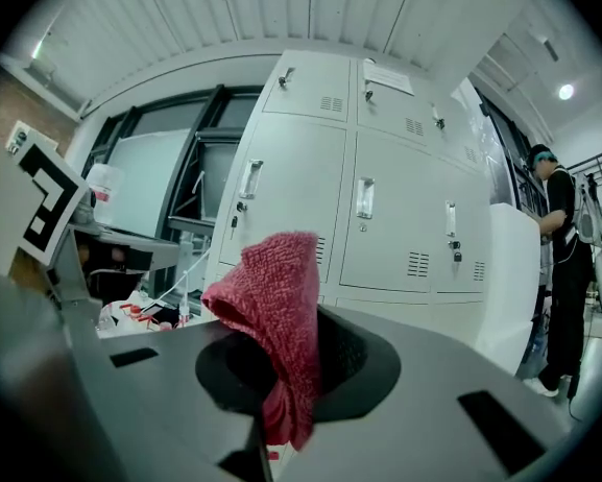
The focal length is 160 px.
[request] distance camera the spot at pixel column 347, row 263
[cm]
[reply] The camera is 36.5 centimeters from the spot at pixel column 347, row 263.
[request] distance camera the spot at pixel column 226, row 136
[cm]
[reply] Close to 111.4 centimeters.
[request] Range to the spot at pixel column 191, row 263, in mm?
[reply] 1244 millimeters or so.
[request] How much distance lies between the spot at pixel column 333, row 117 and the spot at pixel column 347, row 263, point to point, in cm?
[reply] It's about 42.2 centimeters.
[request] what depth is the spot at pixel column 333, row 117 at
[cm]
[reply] Approximately 38.6 centimeters.
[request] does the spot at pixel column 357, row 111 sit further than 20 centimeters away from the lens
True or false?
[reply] true
